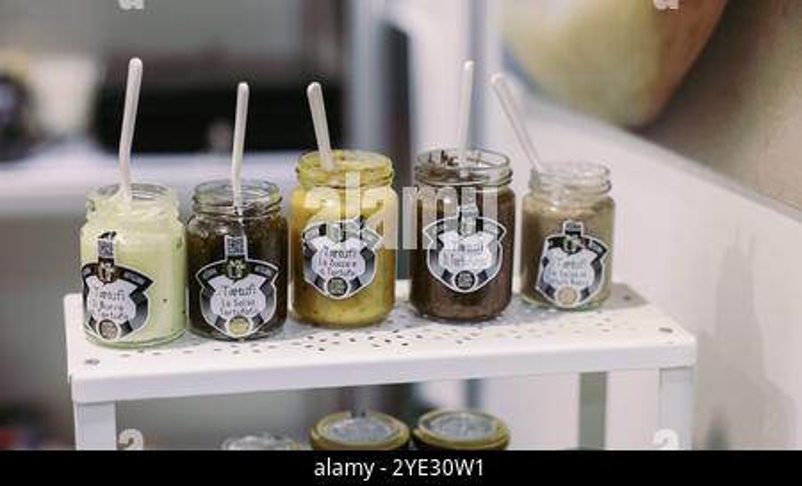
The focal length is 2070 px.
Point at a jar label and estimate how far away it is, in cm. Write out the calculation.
Pixel: (113, 296)
Edges: (104, 234), (120, 340)
Apparent size = √((120 - 104)² + (340 - 234)²) = 107 px
Physical size ≈ 6.2 cm
Depth = focal length · physical size / apparent size = 2070 · 6.2 / 107 = 119.9 cm
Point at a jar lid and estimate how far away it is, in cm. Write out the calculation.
Pixel: (359, 431)
Edges: (310, 433), (409, 431)
Apparent size = √((409 - 310)² + (433 - 431)²) = 99 px
Physical size ≈ 6.3 cm
Depth = focal length · physical size / apparent size = 2070 · 6.3 / 99 = 131.7 cm
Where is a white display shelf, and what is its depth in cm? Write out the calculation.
Pixel: (385, 360)
Edges: (70, 376), (690, 339)
Apparent size = √((690 - 70)² + (376 - 339)²) = 621 px
Physical size ≈ 36.3 cm
Depth = focal length · physical size / apparent size = 2070 · 36.3 / 621 = 121.0 cm
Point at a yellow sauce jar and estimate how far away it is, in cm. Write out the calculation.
Pixel: (344, 239)
Edges: (341, 326), (346, 150)
Apparent size = √((346 - 341)² + (326 - 150)²) = 176 px
Physical size ≈ 10.4 cm
Depth = focal length · physical size / apparent size = 2070 · 10.4 / 176 = 122.3 cm
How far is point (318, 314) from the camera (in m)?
1.23
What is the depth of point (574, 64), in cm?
147.7
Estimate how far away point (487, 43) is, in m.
1.72
